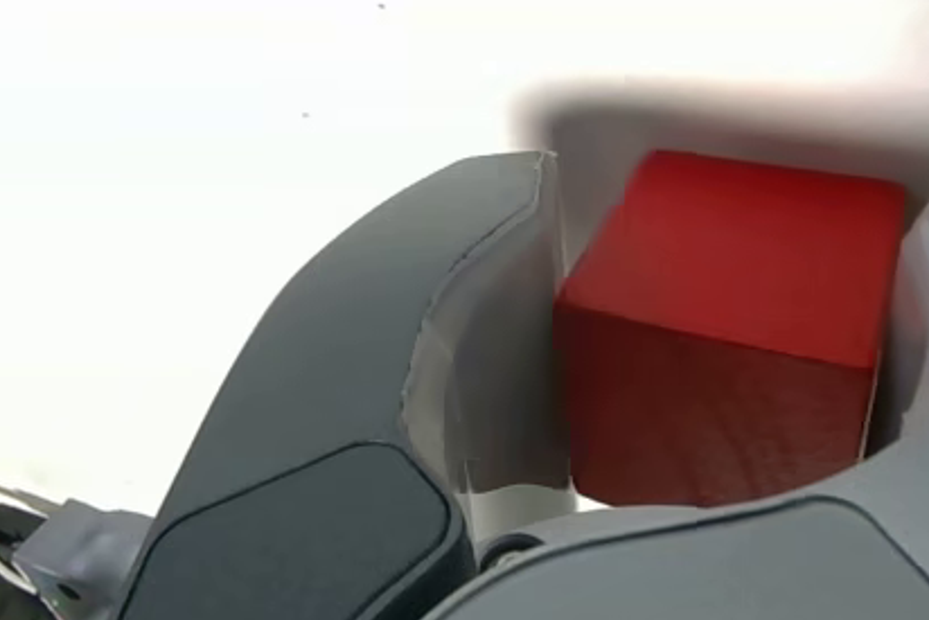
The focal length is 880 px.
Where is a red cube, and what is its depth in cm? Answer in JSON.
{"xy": [720, 310], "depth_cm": 10.7}
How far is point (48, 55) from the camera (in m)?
0.193
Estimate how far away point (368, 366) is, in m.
0.082
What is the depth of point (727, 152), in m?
0.136
